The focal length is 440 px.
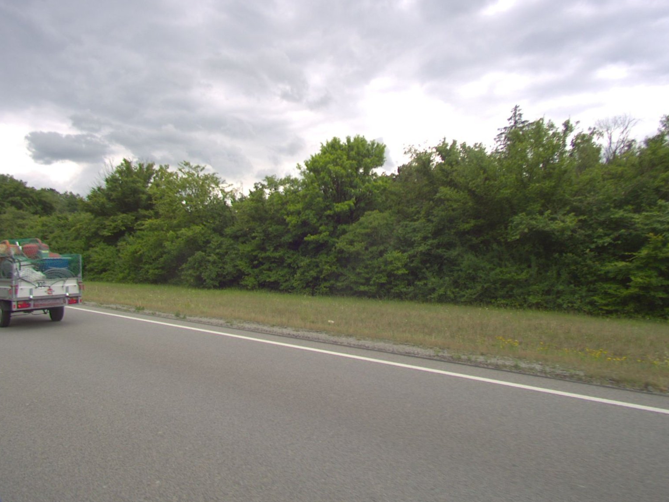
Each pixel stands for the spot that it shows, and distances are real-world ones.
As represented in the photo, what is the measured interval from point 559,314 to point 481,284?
10.1 feet

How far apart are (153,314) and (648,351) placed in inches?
444

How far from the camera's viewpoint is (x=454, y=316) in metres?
14.5

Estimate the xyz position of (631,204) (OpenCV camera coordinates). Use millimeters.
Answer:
(11797, -1790, 18209)

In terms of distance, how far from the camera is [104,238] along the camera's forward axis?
136 feet

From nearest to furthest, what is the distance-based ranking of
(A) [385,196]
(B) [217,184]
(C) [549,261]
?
(C) [549,261]
(A) [385,196]
(B) [217,184]

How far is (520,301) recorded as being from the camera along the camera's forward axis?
17.6 meters

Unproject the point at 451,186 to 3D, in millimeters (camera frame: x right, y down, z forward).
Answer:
(5975, -3233, 22874)

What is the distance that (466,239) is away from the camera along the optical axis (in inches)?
796

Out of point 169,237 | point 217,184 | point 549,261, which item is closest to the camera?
point 549,261

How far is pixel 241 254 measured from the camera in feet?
89.8

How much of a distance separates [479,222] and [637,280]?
6.09 metres

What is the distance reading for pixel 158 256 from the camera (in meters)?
31.0

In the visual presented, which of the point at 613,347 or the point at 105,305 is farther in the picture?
the point at 613,347

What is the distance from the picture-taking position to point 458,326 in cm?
1244

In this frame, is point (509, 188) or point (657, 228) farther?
point (509, 188)

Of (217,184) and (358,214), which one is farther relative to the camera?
(217,184)

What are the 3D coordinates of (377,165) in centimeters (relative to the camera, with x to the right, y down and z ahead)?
(236, -460, 2435)

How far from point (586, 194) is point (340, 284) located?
11.4 m

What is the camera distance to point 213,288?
95.8 feet

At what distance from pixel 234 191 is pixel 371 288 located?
16.4 meters

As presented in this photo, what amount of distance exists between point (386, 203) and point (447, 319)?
1242cm

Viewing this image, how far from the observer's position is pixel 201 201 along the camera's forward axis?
100 ft
